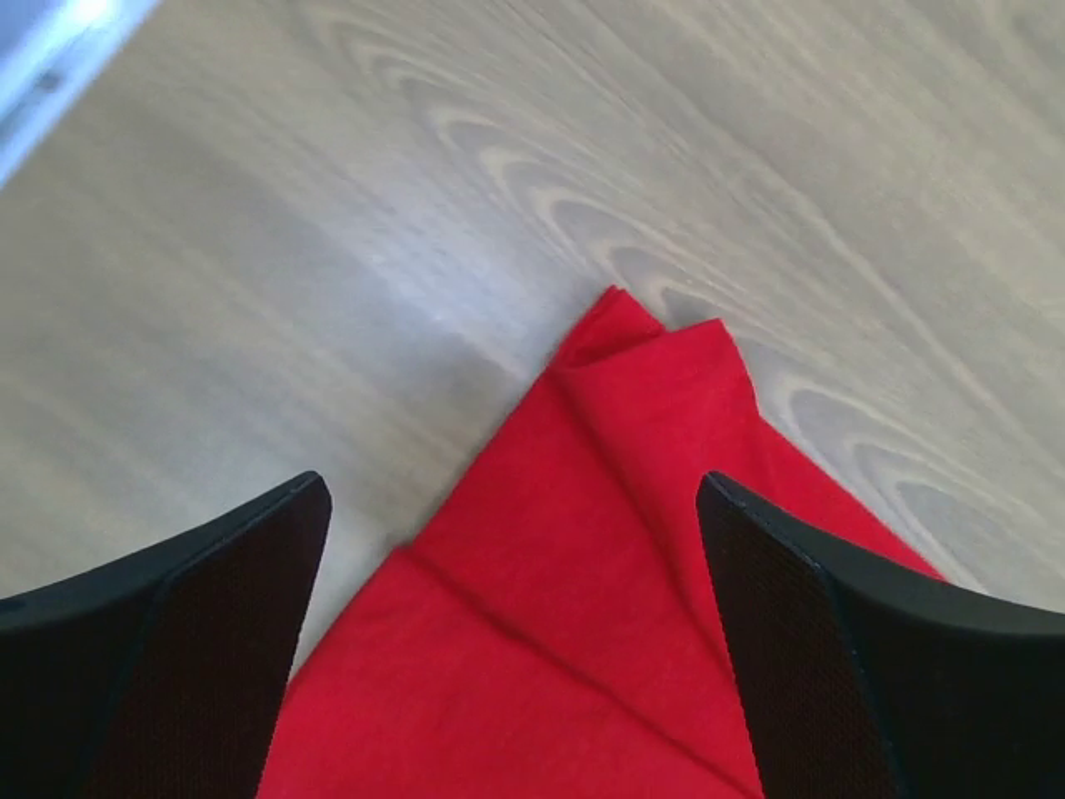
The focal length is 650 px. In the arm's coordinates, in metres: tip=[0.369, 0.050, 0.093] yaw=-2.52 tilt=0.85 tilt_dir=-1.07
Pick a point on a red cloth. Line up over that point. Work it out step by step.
Red cloth: pixel (530, 650)
Spot straight below the gripper: (487, 452)
Error right in the image ~ 0.014 m
Error up in the image ~ -0.072 m
Image right, in the arm's axes = (cos(yaw), sin(yaw)) = (cos(-2.52), sin(-2.52)) = (-0.813, -0.582)
Image up, in the arm's axes = (-sin(yaw), cos(yaw)) = (0.582, -0.813)
Move = error right * image right + error up * image up = 0.014 * (-0.813, -0.582) + (-0.072) * (0.582, -0.813) = (-0.053, 0.050) m
Target = tip + move = (0.369, 0.050) + (-0.053, 0.050) = (0.316, 0.100) m
Distance to move = sqrt((-0.053)**2 + 0.050**2) = 0.073 m
Lined up to begin with (within 0.02 m)? 0.073 >= 0.02, so no
